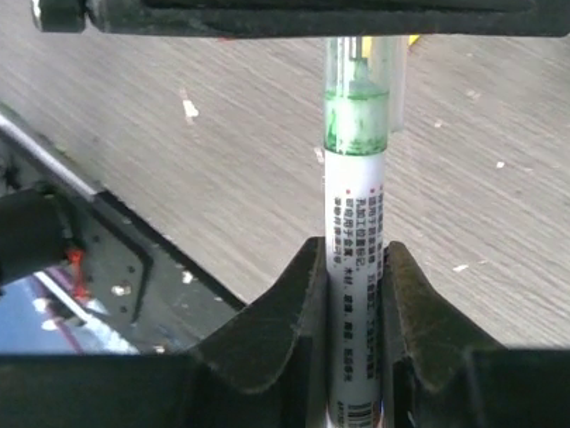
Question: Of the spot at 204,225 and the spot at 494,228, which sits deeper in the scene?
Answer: spot at 204,225

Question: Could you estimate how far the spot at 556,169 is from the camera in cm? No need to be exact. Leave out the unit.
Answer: 25

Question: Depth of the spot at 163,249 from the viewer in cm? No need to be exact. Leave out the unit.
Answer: 44

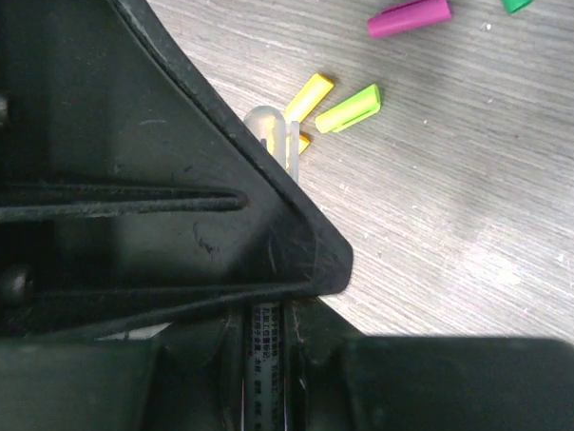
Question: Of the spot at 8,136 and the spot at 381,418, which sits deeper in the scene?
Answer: spot at 8,136

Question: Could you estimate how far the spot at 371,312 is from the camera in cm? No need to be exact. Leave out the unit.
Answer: 28

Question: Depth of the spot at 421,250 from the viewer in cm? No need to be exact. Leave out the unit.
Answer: 25

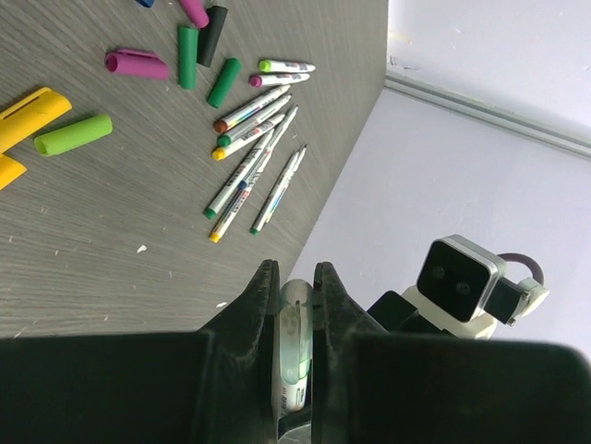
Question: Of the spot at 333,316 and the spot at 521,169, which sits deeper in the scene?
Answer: spot at 521,169

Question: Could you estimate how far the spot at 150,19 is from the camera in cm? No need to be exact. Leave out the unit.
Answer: 24

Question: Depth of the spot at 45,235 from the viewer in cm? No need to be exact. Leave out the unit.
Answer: 24

